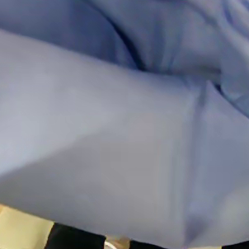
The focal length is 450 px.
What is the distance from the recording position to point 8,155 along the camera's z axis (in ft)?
0.217

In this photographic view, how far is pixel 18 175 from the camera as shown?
0.221ft

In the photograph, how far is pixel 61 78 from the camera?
68 mm

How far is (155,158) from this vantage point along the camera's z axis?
74 millimetres

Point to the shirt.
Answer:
(42, 56)

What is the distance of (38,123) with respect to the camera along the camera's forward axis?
2.63 inches

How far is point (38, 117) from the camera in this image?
67mm

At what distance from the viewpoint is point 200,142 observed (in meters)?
0.077

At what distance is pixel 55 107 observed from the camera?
6.7 cm
